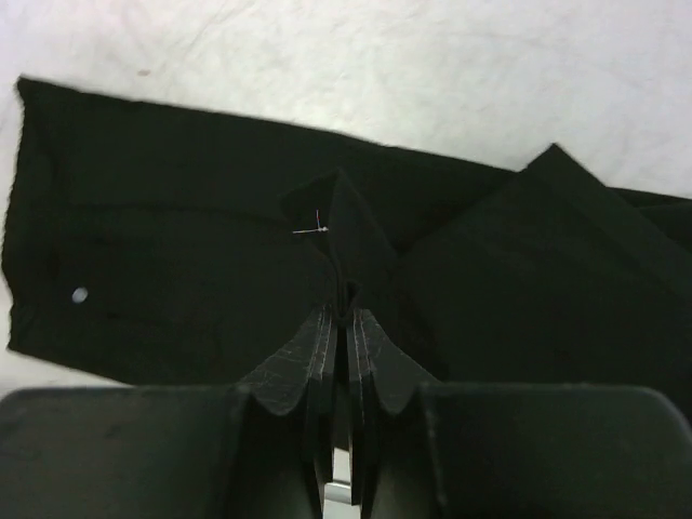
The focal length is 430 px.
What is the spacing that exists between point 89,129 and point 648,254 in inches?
18.96

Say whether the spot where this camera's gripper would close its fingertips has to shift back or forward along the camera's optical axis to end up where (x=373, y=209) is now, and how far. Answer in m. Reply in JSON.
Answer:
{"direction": "forward", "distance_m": 0.208}

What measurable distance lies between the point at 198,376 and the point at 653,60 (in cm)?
46.5

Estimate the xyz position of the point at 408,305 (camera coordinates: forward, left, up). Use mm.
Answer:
(358, -54, -40)

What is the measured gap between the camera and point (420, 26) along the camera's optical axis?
35.1 cm

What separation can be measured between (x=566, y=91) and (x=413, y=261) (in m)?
0.18

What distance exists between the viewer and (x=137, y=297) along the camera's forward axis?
38.8 cm

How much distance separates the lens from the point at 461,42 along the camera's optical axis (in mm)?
348

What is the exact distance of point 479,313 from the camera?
35.3cm

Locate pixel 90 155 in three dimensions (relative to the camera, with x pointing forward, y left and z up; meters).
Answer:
(0.378, 0.227, 0.092)

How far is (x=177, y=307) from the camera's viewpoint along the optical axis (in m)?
0.39

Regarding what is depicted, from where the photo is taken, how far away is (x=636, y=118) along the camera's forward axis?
1.097 feet

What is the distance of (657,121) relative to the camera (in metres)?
0.33

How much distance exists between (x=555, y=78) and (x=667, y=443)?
378 millimetres

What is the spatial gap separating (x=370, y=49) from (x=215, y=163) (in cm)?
16.4

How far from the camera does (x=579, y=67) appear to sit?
33.7 cm

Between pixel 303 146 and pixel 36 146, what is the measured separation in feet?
0.82

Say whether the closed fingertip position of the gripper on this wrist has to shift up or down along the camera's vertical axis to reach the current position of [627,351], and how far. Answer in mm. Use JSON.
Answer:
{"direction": "down", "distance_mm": 56}

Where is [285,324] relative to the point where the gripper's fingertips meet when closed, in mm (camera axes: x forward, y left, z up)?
(225, 48, -40)

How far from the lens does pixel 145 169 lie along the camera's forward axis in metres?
0.38

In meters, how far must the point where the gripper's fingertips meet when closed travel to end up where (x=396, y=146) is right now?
0.24

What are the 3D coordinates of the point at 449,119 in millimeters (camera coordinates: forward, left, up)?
(352, -88, 115)
